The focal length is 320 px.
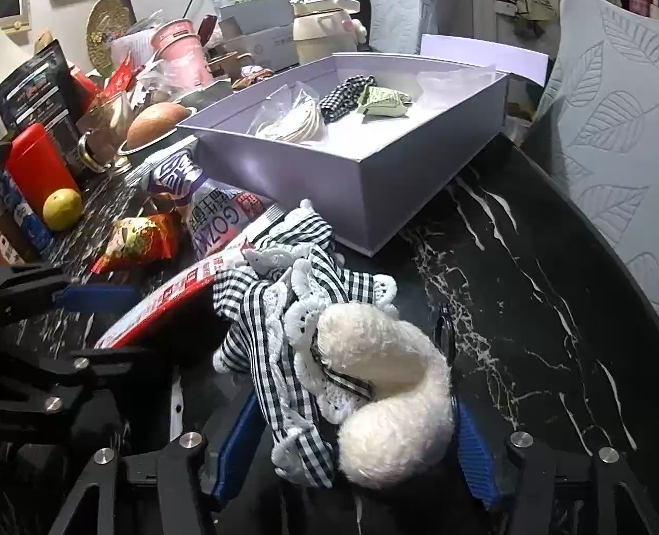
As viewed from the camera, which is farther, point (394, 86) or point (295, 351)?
point (394, 86)

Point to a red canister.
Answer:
(38, 170)

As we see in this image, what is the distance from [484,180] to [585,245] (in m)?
0.087

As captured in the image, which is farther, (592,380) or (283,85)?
(283,85)

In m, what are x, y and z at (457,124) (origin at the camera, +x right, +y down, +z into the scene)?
(0.081, -0.096, 0.182)

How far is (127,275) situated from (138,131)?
0.516 ft

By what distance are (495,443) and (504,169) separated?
21.0 centimetres

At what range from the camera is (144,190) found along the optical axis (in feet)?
0.665

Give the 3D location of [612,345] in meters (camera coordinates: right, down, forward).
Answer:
(0.138, 0.036, 0.107)

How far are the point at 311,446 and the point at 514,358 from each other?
0.095 meters

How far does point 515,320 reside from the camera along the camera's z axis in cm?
13.0

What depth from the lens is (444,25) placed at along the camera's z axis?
16.32 inches

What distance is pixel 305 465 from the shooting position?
7.9 cm

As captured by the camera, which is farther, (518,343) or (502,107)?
(502,107)

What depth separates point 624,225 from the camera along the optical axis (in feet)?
0.899

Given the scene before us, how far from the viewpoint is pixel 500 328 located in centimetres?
13.0

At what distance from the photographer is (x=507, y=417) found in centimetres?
10.2

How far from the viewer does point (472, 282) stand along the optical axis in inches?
5.92
